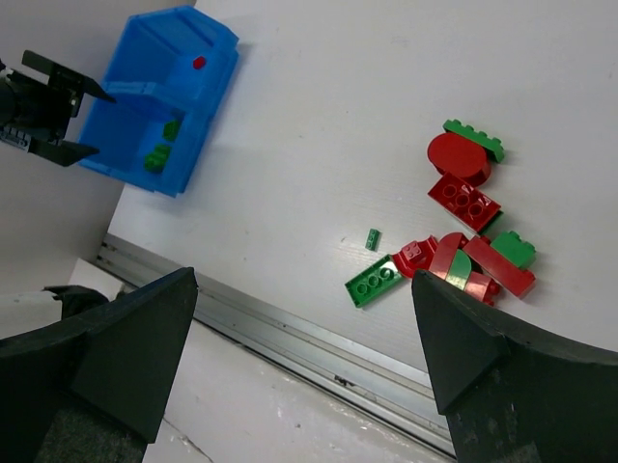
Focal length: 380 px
Operator: Checking: how far is the tabletop at x=319, y=96 from the flat green plate at x=375, y=280, in centimeters?
Robot: They're about 28.8 centimeters apart.
Operator: Checking: how far is the point at x=65, y=351 from the point at x=460, y=212, in centimeters?
Robot: They're about 34.9 centimeters apart.
Operator: Checking: how far is the point at x=135, y=190 from the point at x=441, y=29, in centimeters?
Robot: They're about 62.4 centimeters apart.
Operator: Checking: how far is the point at x=154, y=294 from the point at x=28, y=308, in centimeters?
Robot: They're about 47.8 centimeters apart.
